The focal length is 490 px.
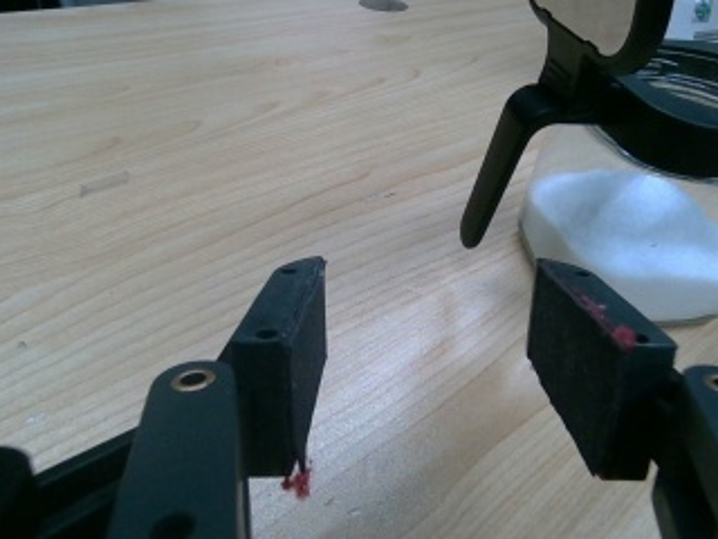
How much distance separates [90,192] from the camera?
0.22 m

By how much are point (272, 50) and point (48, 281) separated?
256 millimetres

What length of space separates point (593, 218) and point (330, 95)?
204mm

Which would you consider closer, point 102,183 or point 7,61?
point 102,183

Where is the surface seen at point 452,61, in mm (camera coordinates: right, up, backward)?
(73, 162, -376)

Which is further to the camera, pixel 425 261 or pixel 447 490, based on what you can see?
pixel 425 261

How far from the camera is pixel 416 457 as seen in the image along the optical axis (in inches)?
5.44

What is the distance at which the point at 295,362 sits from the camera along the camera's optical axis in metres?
0.07

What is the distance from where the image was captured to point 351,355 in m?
0.16

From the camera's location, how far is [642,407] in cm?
6.9

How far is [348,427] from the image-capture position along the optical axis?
0.14m

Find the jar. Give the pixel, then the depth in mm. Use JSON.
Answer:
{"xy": [633, 236], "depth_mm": 159}

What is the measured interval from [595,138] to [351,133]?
0.504 feet

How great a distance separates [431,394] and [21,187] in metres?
0.20

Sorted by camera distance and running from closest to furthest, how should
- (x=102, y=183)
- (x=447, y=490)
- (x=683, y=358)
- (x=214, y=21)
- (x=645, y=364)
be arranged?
(x=645, y=364) → (x=447, y=490) → (x=683, y=358) → (x=102, y=183) → (x=214, y=21)

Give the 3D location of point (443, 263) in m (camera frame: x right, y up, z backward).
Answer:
(0.035, 0.002, -0.200)

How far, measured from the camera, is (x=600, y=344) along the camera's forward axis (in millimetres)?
73

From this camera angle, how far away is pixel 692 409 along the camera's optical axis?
2.37 inches
